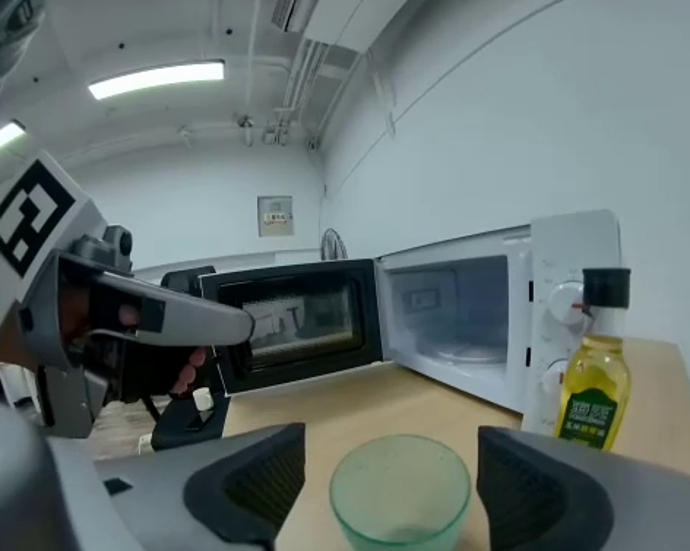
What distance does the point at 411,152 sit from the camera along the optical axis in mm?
1352

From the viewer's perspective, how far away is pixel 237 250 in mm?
2845

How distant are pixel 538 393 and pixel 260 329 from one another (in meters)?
0.459

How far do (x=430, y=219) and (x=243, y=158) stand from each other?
2.813 meters

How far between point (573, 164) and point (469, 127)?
0.560 metres

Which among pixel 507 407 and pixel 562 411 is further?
pixel 507 407

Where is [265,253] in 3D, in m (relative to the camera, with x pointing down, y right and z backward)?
(-0.300, -1.049, -2.950)

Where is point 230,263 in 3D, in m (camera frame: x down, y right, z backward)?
(-0.179, -1.486, -2.831)

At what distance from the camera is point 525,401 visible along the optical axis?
7.01 inches

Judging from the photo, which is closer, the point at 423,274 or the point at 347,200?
the point at 423,274

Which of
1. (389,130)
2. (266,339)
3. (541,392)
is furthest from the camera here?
(389,130)

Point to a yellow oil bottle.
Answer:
[592, 380]

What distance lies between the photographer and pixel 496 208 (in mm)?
828

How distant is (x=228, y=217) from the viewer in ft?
9.282

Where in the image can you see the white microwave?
(506, 300)

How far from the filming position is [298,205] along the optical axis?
3.089 m

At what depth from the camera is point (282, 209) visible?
3025 millimetres

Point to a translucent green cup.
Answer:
(401, 503)

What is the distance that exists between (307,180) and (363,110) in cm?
138.9

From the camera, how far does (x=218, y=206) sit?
9.165ft
